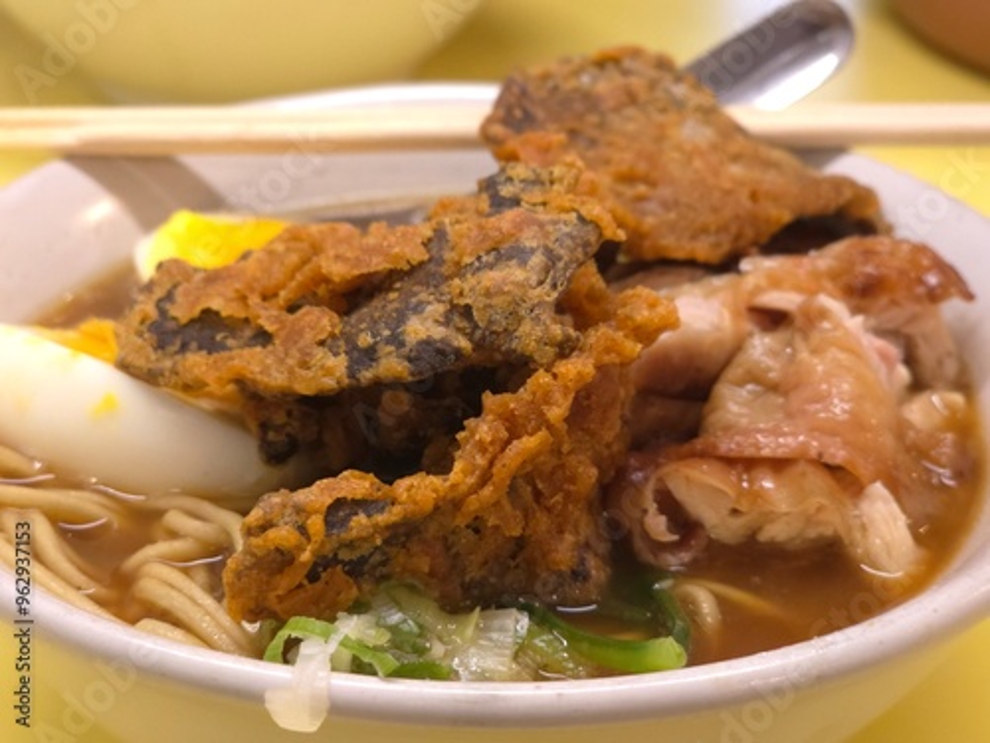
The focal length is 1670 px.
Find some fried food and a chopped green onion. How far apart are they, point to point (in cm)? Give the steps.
Fried food: at (478, 498), depth: about 23.6 cm
Chopped green onion: at (612, 646), depth: about 24.4 cm
Difference across the image: about 3.0 cm
Depth difference = 24.4 - 23.6 = 0.8 cm
Distance = sqrt(difference across the image^2 + depth difference^2) = sqrt(3.0^2 + 0.8^2) = 3.1 cm
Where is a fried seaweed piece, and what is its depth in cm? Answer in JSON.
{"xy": [375, 296], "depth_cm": 25.7}
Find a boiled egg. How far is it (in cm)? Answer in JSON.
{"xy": [204, 240], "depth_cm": 32.2}
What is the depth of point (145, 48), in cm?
40.9
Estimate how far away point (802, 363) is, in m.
0.276
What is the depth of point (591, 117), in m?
0.316
